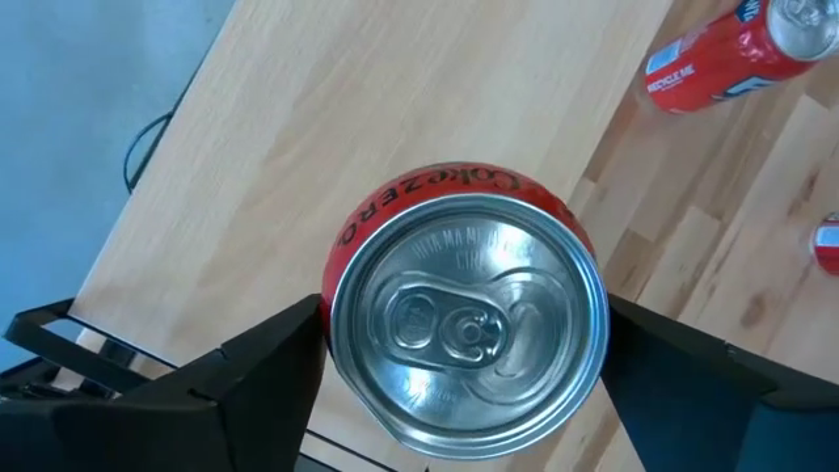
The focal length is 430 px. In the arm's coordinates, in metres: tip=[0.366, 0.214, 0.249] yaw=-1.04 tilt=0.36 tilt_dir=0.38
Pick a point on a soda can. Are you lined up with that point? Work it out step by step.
Soda can: pixel (467, 302)
Spot straight below the gripper: (461, 314)
Gap right in the picture ≈ -0.004 m
Gap up in the picture ≈ 0.007 m
Picture right, in the arm's axes = (cos(yaw), sin(yaw)) = (cos(-1.04), sin(-1.04)) = (0.506, -0.862)
Picture up, in the arm's axes = (-sin(yaw), cos(yaw)) = (0.862, 0.506)
Move = gap right × picture right + gap up × picture up = -0.004 × (0.506, -0.862) + 0.007 × (0.862, 0.506) = (0.004, 0.007) m
Target = tip + move = (0.366, 0.214) + (0.004, 0.007) = (0.370, 0.221) m
Distance to move = √(0.004² + 0.007²) = 0.008 m
Lined up (within 0.02 m)? 0.008 < 0.02, so yes
